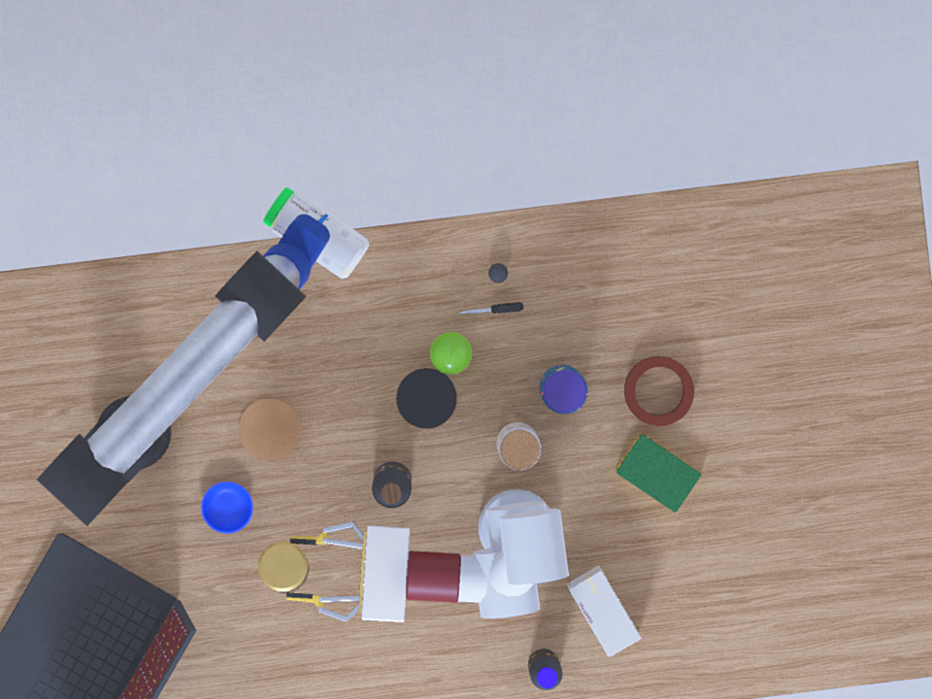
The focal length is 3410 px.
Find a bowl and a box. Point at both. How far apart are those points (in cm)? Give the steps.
Bowl: pixel (226, 507), depth ≈ 527.9 cm
Box: pixel (603, 611), depth ≈ 522.5 cm
Gap across the image ≈ 60.2 cm
Depth gap = 527.9 - 522.5 = 5.4 cm
Straight-line distance = √(gap across the image² + depth gap²) = √(60.2² + 5.4²) = 60.4 cm
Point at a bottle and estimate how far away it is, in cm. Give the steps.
Position in the image: (391, 484)
Opposite edges: (372, 484), (411, 484)
Span in pixels = 411 - 372 = 39 px
Physical span ≈ 5.8 cm
Distance from the camera = focal length · physical span / span in pixels = 3410 · 5.8 / 39 = 507.1 cm
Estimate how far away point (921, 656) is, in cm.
530.9
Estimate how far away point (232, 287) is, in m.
4.72
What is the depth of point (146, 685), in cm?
516.2
